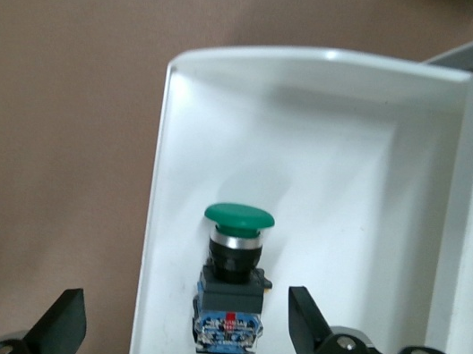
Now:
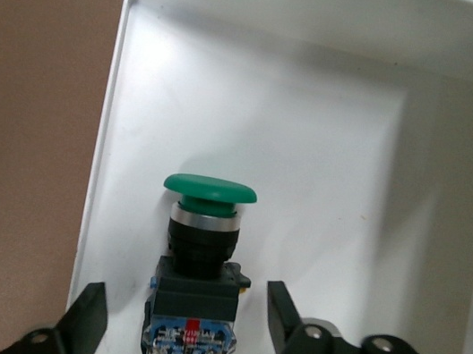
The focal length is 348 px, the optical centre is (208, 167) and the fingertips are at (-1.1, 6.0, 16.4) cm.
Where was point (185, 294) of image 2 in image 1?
[224, 295]
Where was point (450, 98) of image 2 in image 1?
[433, 129]
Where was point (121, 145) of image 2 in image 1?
[169, 184]
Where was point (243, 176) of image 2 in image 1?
[263, 201]
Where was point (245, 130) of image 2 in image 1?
[264, 165]
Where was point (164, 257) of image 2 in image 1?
[206, 266]
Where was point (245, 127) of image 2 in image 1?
[263, 163]
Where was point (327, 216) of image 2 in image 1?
[331, 229]
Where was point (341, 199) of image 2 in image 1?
[342, 215]
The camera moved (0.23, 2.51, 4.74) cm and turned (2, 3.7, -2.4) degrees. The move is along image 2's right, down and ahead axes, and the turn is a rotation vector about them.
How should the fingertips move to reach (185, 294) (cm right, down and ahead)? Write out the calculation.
Match in image 1: (224, 295)
Lens distortion: small
Without the rotation = (224, 295) rotated by (-2, -3.7, 2.4) degrees = (196, 309)
Disparity in y = 309 − 294 = 15 px
Pixels from centre = 309 − 167 = 142 px
Depth = (focal length × move down − pixels from centre × move ahead) ÷ disparity = (348 × 2.51 − 142 × 4.74) ÷ 15 = (873.48 − 673.08) ÷ 15 = 200.4 ÷ 15 = 13.4 cm
Right of the camera = (x − centre x) × depth ÷ focal length = (185 − 208) × 13.4 ÷ 348 = -0.9 cm
Down from the camera = (y − centre y) × depth ÷ focal length = (294 − 167) × 13.4 ÷ 348 = 4.9 cm
From the fingertips = (right, down, depth) − fingertips = (-0.9, 4.9, 13.4) − (-1.1, 6.0, 16.4) = (0.2, -1.1, -3.0) cm
Would the fingertips close on that exact spot? maybe
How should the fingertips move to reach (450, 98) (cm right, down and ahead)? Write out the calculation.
Match in image 1: (433, 129)
Lens distortion: small
Without the rotation = (433, 129) rotated by (-2, -3.7, 2.4) degrees = (403, 151)
Disparity in y = 151 − 98 = 53 px
Pixels from centre = 151 − 167 = -16 px
Depth = (focal length × move down − pixels from centre × move ahead) ÷ disparity = (348 × 2.51 − (-16) × 4.74) ÷ 53 = (873.48 − (-75.84)) ÷ 53 = 949.32 ÷ 53 = 17.9 cm
Right of the camera ≈ 12.6 cm
Down from the camera ≈ -3.6 cm
From the fingertips = (right, down, depth) − fingertips = (12.6, -3.6, 17.9) − (-1.1, 6.0, 16.4) = (13.7, -9.6, 1.5) cm
Would the fingertips close on that exact spot? no
